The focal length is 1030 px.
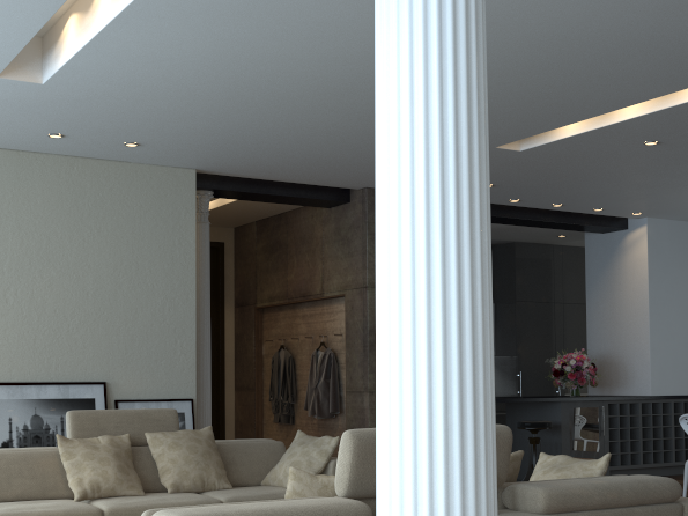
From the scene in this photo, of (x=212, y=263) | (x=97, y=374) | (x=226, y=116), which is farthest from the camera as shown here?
(x=212, y=263)

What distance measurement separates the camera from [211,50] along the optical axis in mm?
5869

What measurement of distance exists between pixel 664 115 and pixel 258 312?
5.76 metres

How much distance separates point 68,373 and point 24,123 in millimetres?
2077

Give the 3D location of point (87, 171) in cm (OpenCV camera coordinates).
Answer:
(-213, -71, 851)

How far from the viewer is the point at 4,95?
6.70 m

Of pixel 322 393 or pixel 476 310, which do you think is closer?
pixel 476 310

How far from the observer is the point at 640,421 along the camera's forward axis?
11692mm

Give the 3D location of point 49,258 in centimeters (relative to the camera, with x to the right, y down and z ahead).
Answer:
(-239, 0, 826)

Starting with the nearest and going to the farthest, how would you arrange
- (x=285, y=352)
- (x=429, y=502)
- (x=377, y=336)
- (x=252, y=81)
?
(x=429, y=502)
(x=377, y=336)
(x=252, y=81)
(x=285, y=352)

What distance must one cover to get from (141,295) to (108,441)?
2162 millimetres

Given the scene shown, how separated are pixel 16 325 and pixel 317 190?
3.28m

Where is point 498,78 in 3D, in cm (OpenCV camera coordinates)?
(96, -111, 648)

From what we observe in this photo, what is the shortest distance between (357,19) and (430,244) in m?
4.14

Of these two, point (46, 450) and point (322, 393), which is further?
point (322, 393)

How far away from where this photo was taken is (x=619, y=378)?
12.2 m

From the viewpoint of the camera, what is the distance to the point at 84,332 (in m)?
8.34

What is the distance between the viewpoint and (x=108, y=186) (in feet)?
28.2

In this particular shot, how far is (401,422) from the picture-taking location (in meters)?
1.44

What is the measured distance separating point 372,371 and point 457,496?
27.6 ft

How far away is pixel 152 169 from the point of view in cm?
882

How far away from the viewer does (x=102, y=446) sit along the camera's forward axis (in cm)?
661

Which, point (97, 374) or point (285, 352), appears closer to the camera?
point (97, 374)
